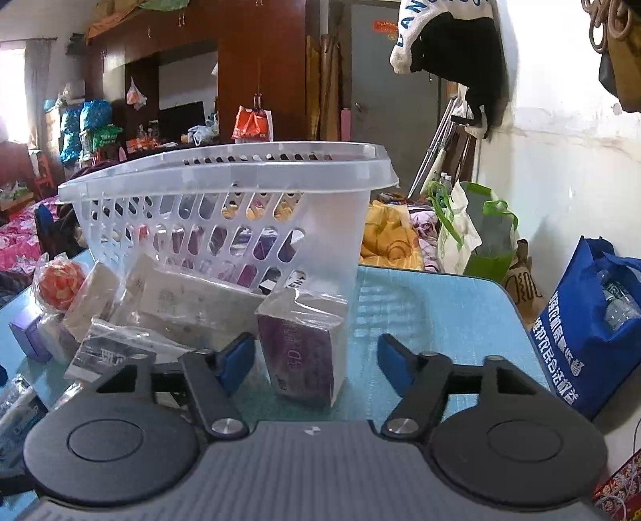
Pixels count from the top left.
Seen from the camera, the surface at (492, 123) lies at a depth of 101 centimeters.
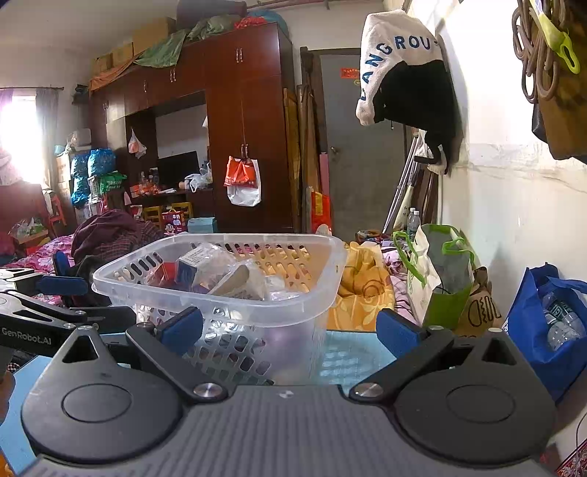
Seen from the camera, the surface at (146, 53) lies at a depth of 219 centimeters.
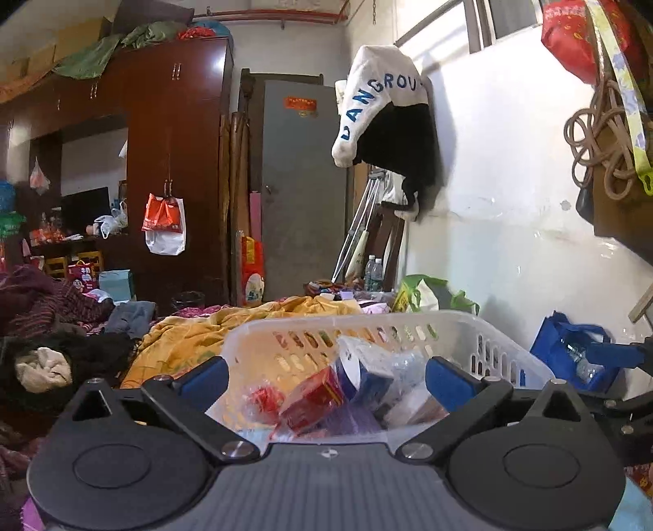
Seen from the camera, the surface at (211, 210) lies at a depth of 212 centimeters.
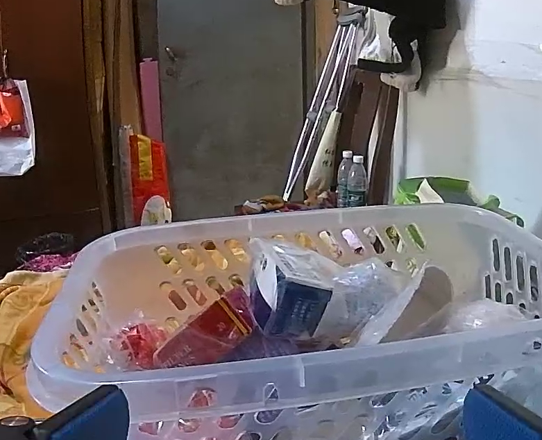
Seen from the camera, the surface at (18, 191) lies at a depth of 220 centimeters.
